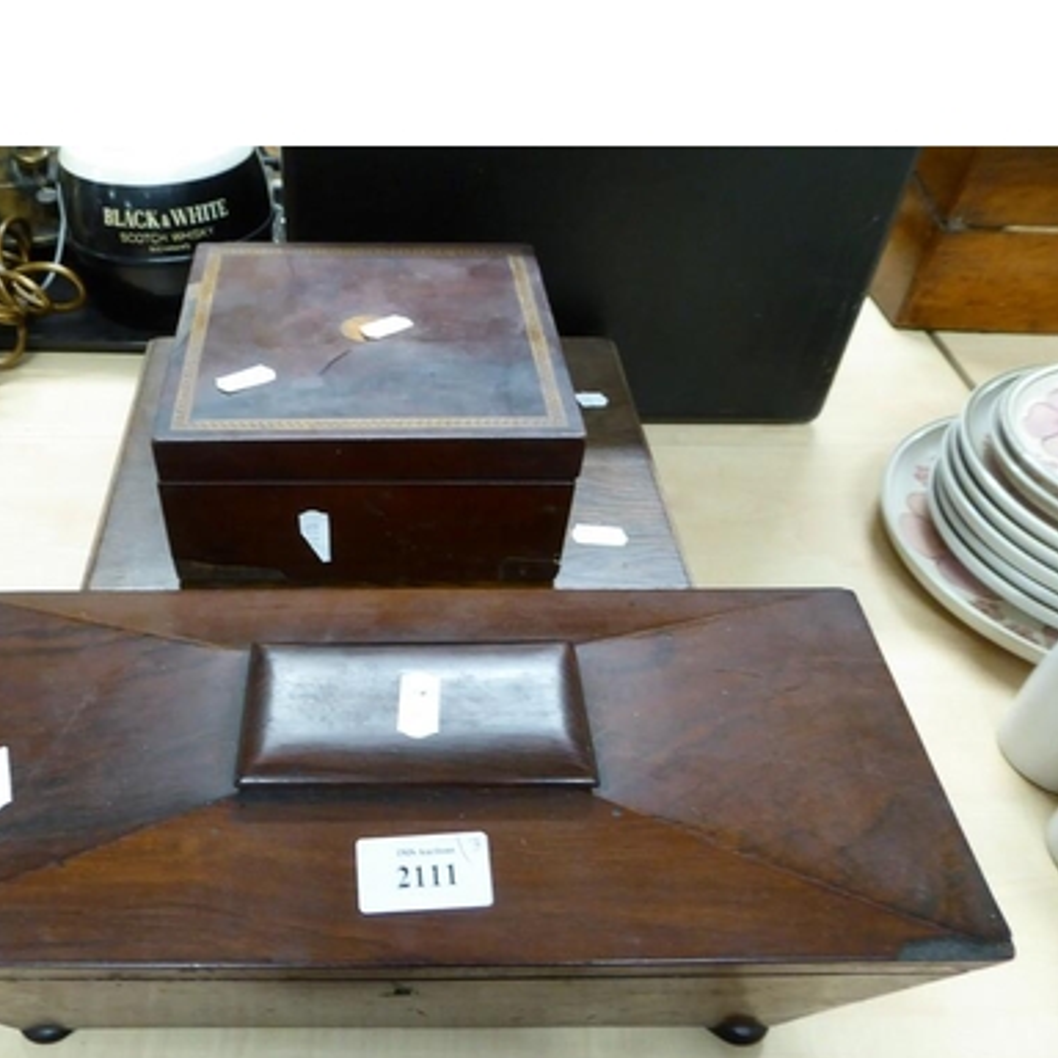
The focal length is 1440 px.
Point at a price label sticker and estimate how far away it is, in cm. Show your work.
Location: (425, 872)
Edge pixels: (359, 877), (489, 869)
Apparent span = √((489 - 359)² + (877 - 869)²) = 130 px
Actual span ≈ 3.8 cm
Distance from the camera = focal length · actual span / apparent span = 1440 · 3.8 / 130 = 42.1 cm
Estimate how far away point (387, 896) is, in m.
0.416
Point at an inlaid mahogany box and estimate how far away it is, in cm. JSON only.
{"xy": [403, 814], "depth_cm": 42.9}
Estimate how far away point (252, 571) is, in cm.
58.5
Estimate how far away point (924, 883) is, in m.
0.421
